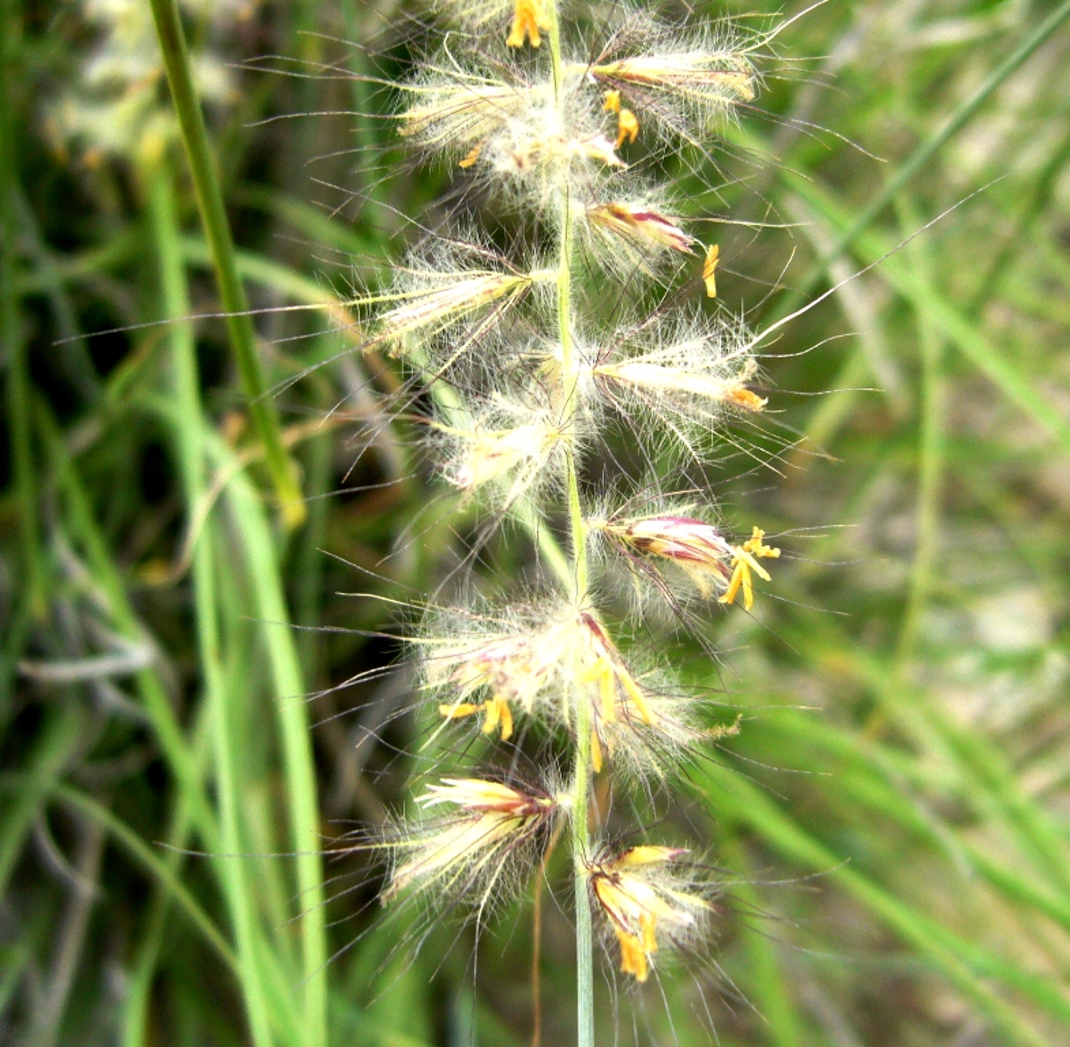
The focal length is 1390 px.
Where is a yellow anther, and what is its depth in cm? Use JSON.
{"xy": [746, 569], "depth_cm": 5.1}
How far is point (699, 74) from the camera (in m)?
0.06
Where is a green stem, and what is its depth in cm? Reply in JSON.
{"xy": [579, 575], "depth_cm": 5.2}
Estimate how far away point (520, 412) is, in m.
0.06
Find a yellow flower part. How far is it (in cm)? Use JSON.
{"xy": [678, 547], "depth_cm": 5.3}
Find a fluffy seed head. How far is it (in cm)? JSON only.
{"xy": [563, 682], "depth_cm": 5.3}
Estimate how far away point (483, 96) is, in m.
0.06
